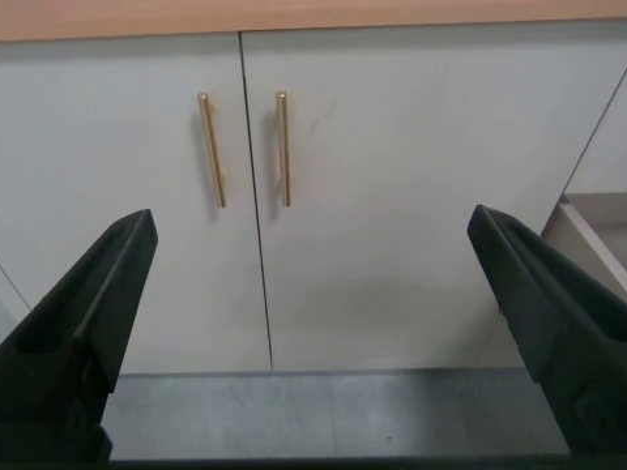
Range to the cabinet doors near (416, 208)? 561 mm
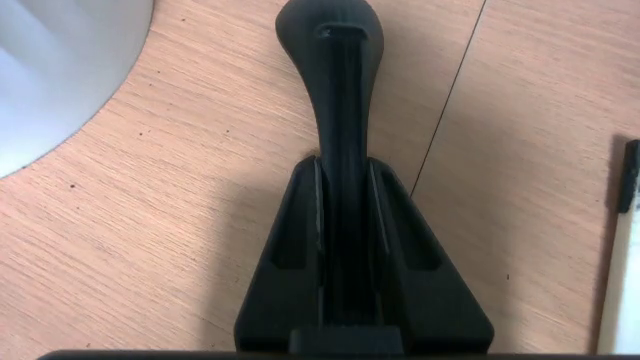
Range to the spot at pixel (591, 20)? 165 mm
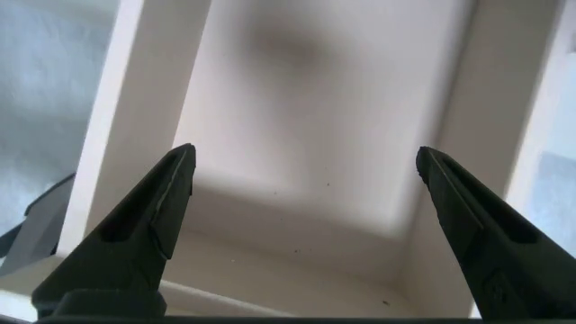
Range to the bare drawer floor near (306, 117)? 361 mm
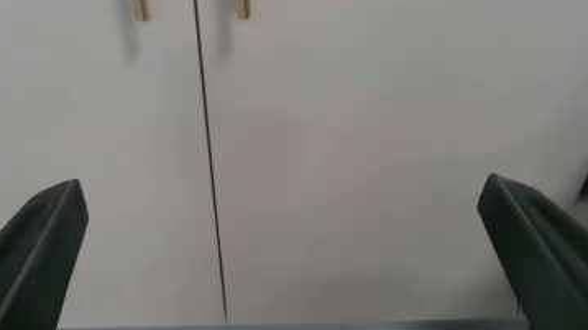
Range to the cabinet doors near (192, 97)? 481 mm
